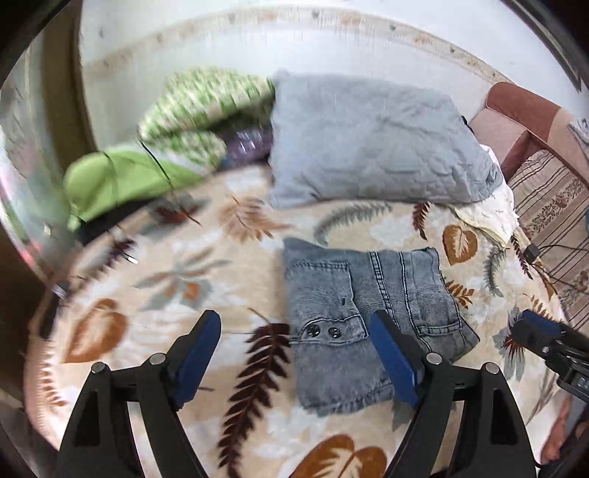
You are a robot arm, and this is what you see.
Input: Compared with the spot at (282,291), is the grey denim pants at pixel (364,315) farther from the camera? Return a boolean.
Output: False
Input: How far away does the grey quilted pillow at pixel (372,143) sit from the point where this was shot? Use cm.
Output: The camera is 44.0 cm from the grey quilted pillow at pixel (372,143).
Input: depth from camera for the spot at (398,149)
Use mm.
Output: The spot at (398,149) sits about 437 mm away.
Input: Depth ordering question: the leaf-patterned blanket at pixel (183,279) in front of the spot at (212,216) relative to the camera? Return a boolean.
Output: True
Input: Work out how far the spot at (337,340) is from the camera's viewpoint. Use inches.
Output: Its depth is about 8.7 in.
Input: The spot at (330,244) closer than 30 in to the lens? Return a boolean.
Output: True
